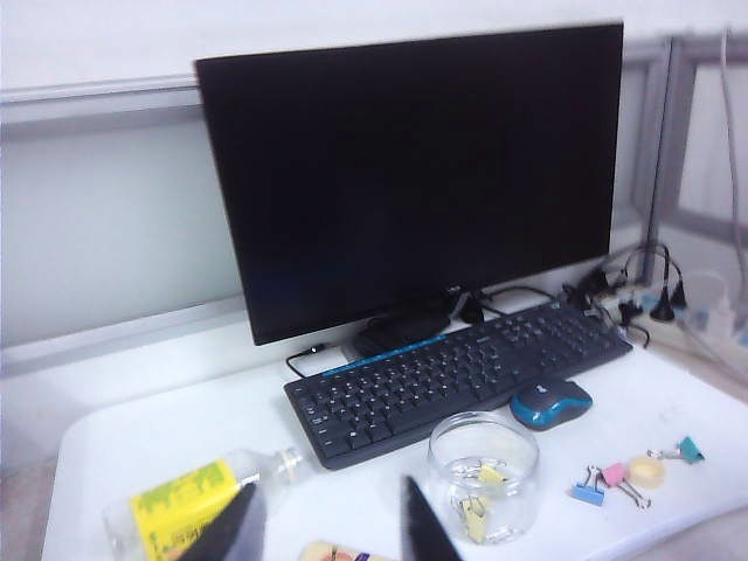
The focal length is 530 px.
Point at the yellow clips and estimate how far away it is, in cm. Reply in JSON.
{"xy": [477, 511], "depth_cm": 48.2}
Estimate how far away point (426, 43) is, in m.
0.591
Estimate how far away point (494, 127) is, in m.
0.662
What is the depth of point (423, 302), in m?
0.725
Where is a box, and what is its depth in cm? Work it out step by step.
Position in the image: (441, 454)
Opposite edges: (428, 478), (535, 478)
Size in pixels = 535 - 428 = 107 px
Physical size ≈ 10.0 cm
Depth = focal length · physical size / size in pixels = 530 · 10.0 / 107 = 49.5 cm
